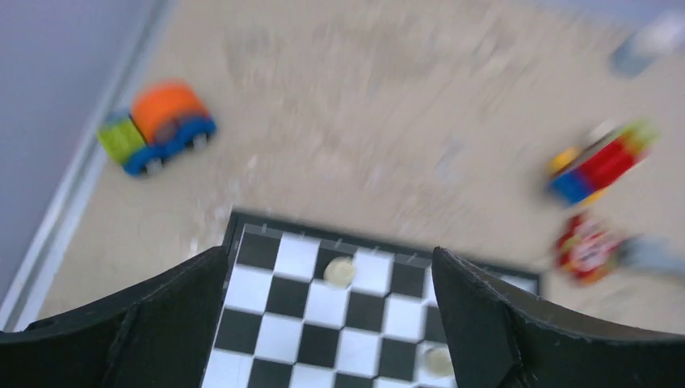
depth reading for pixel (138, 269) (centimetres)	32.6
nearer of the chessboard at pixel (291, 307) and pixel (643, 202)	chessboard at pixel (291, 307)
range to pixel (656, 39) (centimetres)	42.9
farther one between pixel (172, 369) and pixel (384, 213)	pixel (384, 213)
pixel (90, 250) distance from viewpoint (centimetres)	32.5
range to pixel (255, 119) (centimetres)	38.4
